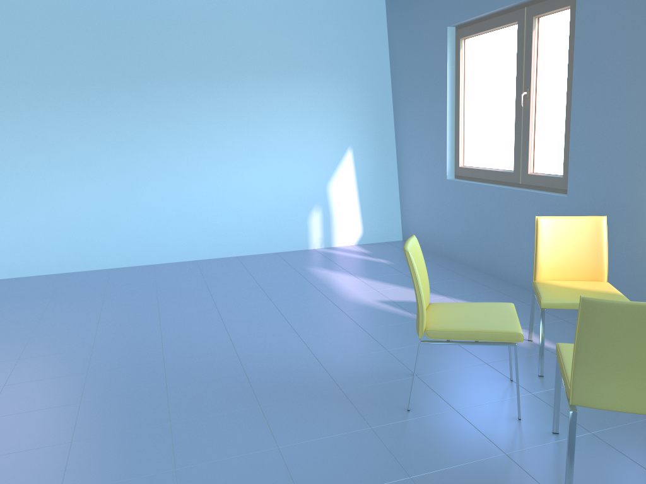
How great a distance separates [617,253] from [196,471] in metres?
2.54

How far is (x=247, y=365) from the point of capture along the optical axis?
9.63 ft

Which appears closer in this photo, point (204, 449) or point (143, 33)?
point (204, 449)

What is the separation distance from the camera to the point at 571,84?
136 inches

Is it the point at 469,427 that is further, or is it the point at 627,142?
the point at 627,142

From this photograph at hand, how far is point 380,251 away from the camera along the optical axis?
5411mm

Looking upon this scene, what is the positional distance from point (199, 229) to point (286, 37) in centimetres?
204

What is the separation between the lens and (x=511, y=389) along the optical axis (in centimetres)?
255

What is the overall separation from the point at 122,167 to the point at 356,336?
296 centimetres

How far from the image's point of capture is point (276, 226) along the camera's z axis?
18.1 feet

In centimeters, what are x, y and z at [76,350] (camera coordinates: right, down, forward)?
(-143, 63, 325)

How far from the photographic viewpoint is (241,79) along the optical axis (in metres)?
5.32

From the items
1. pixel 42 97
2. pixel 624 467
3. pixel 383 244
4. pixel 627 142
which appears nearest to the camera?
pixel 624 467

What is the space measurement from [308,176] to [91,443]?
3.70m

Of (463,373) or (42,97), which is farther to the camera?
(42,97)

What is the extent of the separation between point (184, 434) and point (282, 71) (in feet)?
13.1

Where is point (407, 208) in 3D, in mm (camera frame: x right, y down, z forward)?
(864, -337, 5698)

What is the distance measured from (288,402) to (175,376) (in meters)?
0.67

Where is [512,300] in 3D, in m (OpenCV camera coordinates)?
(1.29, 0.40, 3.80)

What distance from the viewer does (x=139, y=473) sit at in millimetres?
2038

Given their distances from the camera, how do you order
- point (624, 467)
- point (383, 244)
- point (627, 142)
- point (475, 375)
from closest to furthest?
1. point (624, 467)
2. point (475, 375)
3. point (627, 142)
4. point (383, 244)

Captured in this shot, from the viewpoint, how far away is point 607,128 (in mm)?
3159

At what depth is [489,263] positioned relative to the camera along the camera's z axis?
441 cm
